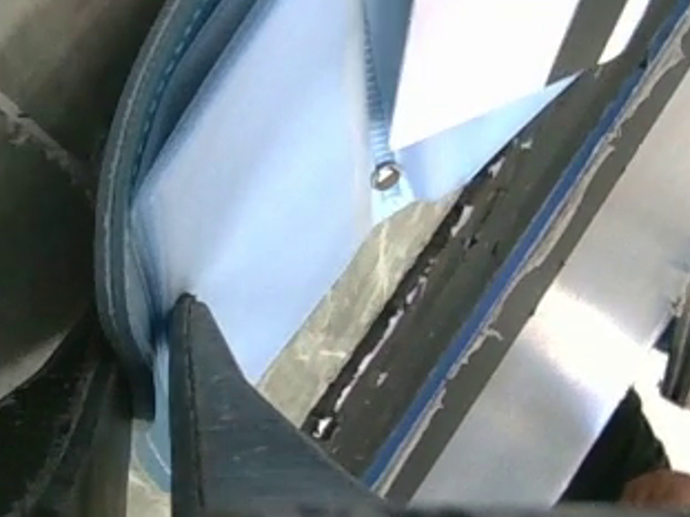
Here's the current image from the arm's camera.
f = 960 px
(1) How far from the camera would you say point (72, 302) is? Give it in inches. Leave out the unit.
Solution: 5.7
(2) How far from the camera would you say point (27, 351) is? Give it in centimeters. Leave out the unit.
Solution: 14.2
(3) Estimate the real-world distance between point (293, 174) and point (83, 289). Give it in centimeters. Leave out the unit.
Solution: 4.0
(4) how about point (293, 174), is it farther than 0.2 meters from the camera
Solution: No
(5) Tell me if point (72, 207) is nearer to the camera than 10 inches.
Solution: Yes
